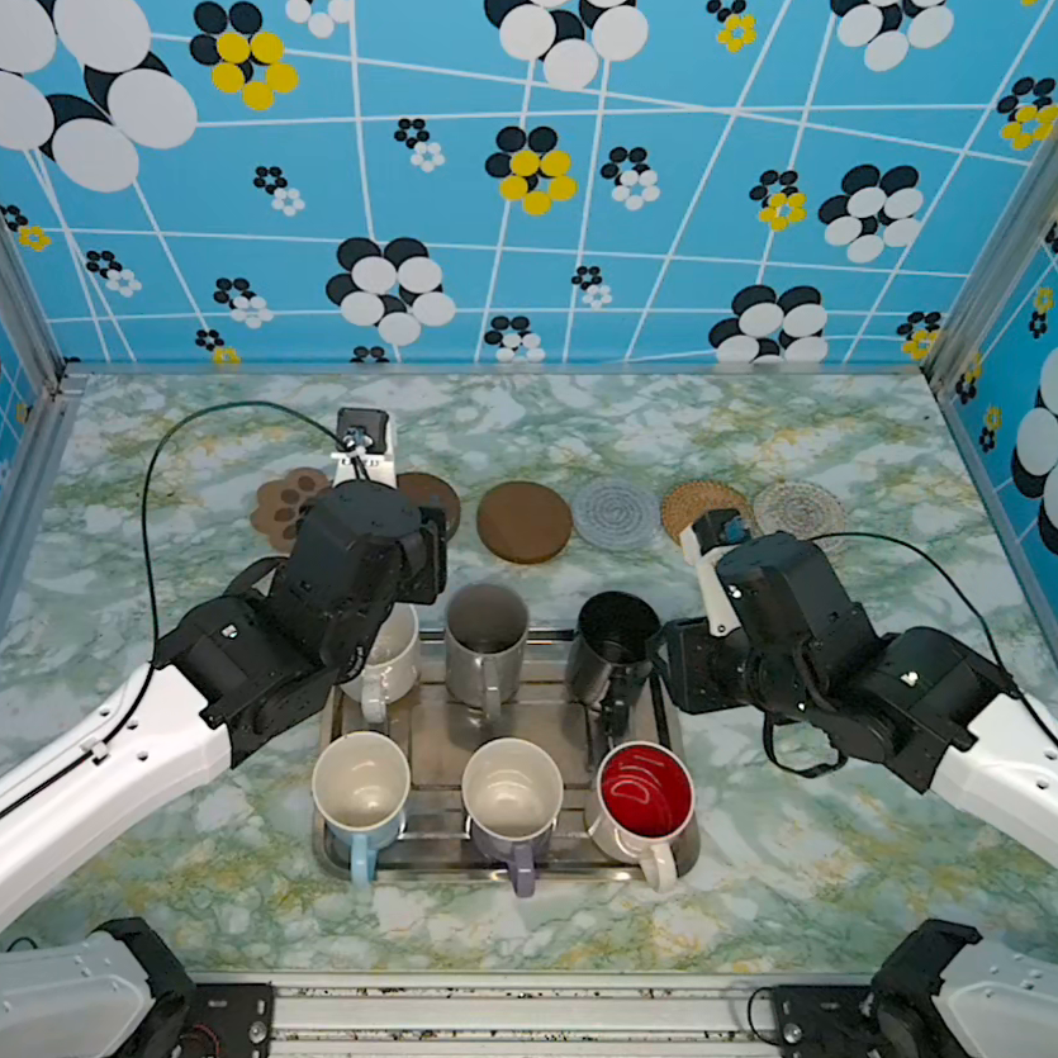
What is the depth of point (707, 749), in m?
0.906
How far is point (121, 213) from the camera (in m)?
1.087
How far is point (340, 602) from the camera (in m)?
0.550
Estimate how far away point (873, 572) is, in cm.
103.2
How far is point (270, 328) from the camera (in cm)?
122.4
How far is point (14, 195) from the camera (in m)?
1.068
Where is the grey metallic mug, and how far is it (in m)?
(484, 625), 0.888 m
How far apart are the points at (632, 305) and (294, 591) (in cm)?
78.4
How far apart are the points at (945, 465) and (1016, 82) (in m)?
0.433
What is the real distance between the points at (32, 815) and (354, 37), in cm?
77.2
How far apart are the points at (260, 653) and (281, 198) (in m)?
0.693
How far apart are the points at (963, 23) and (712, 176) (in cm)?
27.2
